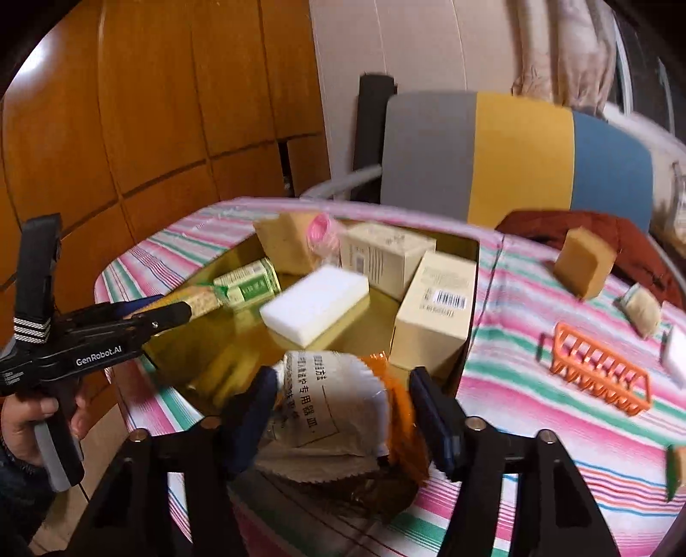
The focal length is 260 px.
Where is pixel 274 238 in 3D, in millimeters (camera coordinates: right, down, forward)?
(-80, -74, 299)

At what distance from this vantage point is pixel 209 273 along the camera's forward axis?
11.06 inches

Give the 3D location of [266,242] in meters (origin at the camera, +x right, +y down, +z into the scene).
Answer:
(-0.092, -0.070, 0.306)

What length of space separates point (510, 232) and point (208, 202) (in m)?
1.028

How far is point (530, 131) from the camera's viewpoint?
58.2 cm

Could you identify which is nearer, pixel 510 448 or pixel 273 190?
pixel 510 448

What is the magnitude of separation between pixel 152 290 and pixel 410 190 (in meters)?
0.935

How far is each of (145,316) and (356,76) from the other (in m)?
1.487

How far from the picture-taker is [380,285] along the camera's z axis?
0.273 meters

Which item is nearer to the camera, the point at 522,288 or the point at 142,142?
the point at 522,288

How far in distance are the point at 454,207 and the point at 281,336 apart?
0.878 metres

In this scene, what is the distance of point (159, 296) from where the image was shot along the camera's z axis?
211 mm

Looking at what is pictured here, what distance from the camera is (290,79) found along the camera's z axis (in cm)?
96.4

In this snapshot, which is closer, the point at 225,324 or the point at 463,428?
the point at 463,428

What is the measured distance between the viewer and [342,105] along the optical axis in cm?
116.8

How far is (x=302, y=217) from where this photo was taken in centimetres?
28.6

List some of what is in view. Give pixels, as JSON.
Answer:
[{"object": "crumpled white-and-orange packet", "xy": [330, 403]}, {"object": "orange rack", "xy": [596, 373]}, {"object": "small roll", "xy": [641, 309]}]

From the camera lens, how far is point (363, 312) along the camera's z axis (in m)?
0.256
